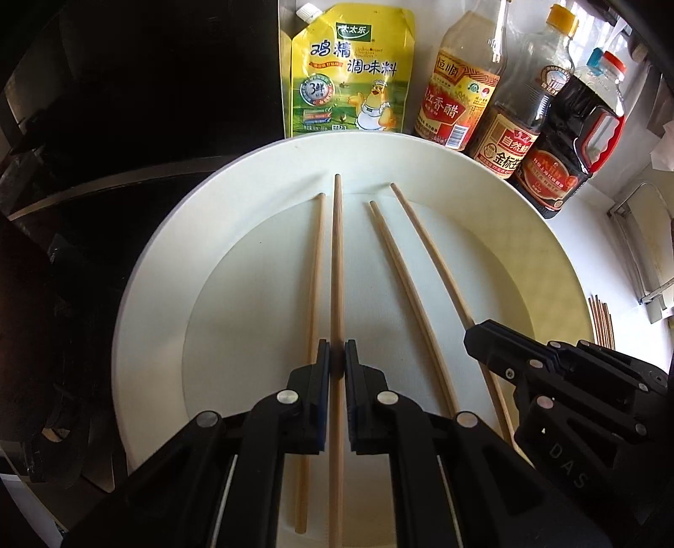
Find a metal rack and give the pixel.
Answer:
(640,235)

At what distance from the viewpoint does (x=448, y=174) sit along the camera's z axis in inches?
6.80

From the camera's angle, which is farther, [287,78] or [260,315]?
[287,78]

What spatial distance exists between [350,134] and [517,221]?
0.463 ft

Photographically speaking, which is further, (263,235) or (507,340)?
(263,235)

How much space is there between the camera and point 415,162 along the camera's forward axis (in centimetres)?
17.3

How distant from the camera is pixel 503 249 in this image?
0.183 meters

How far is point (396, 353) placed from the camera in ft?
0.512

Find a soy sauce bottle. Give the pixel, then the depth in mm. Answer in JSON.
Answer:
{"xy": [522, 113], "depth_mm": 167}

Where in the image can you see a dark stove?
(84, 168)

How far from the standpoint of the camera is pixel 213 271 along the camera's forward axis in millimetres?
167

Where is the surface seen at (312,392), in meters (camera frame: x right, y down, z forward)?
(-0.008, 0.038, 0.084)

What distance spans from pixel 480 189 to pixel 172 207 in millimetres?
283

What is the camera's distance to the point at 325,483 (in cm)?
11.6

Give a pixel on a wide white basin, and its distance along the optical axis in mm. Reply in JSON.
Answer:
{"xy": [147, 269], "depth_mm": 110}

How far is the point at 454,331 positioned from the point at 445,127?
196mm

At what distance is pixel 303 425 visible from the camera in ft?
0.228

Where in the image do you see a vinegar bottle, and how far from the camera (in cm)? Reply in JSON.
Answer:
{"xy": [458, 84], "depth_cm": 16.1}

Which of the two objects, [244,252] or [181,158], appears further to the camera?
[181,158]

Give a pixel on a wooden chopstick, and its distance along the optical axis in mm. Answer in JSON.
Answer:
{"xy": [337, 261], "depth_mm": 157}

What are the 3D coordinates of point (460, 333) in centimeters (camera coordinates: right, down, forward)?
(8.7, 3.6, 16.5)

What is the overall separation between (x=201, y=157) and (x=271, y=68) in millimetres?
131

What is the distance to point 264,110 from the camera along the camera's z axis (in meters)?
0.193
